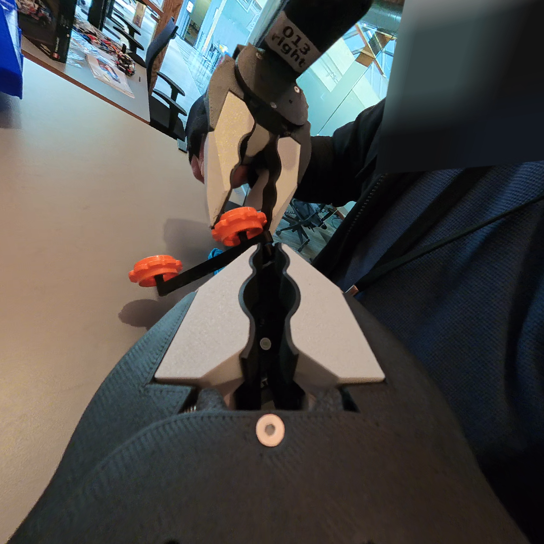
How far into the scene is the spot at pixel 337,50, counting from the camera? Answer in m. A rough figure will do. Answer: 3.73 meters
Is it the spot at pixel 246,375 or the spot at pixel 301,495 that's farther from the camera? Answer: the spot at pixel 246,375
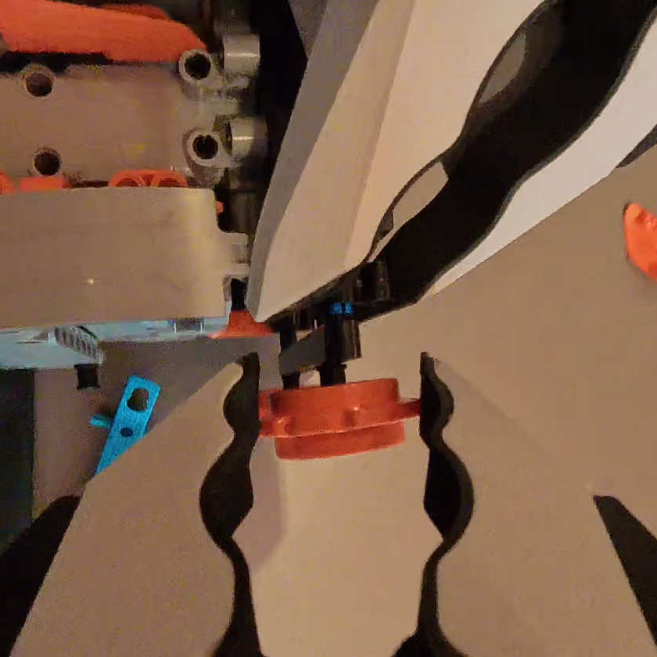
How far into the scene is the spot at pixel 260,184, counting from the camera? Answer in m. A rough figure will do. Answer: 0.14 meters
Is it the spot at pixel 525,621 or the spot at pixel 227,53 that's farther from the camera? Answer: the spot at pixel 227,53
